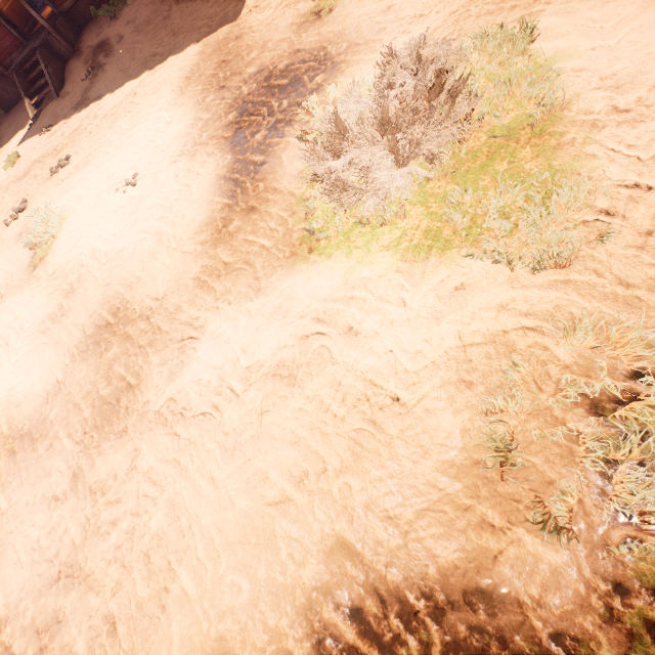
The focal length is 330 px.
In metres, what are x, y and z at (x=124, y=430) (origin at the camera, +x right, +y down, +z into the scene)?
(-1.97, 1.00, 3.17)

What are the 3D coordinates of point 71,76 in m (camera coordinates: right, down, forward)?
(-7.92, -7.76, 10.12)

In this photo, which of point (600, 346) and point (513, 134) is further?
point (513, 134)

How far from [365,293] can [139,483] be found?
8.31ft

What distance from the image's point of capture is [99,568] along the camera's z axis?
8.73ft

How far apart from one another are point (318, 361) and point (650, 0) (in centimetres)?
377

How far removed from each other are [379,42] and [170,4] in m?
8.09

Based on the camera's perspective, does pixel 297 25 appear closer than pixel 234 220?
No

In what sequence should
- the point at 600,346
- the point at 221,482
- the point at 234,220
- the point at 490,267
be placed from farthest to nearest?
the point at 234,220 > the point at 221,482 > the point at 490,267 > the point at 600,346

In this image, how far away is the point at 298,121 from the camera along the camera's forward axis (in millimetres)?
3828

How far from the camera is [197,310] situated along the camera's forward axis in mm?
3303

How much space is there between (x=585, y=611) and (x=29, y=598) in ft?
13.7

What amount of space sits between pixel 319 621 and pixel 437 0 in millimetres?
5705

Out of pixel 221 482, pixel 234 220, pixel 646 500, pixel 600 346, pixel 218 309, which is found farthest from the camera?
pixel 234 220

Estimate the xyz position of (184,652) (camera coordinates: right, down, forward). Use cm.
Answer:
(-92, 210, 212)

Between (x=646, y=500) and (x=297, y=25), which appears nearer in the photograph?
(x=646, y=500)

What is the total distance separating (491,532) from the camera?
1.69m

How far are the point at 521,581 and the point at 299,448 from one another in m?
1.41

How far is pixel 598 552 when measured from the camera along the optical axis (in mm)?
1511

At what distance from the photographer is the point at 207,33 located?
646 cm

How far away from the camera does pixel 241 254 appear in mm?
3322

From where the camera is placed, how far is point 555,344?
187 cm

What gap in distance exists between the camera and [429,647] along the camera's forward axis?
1629 millimetres
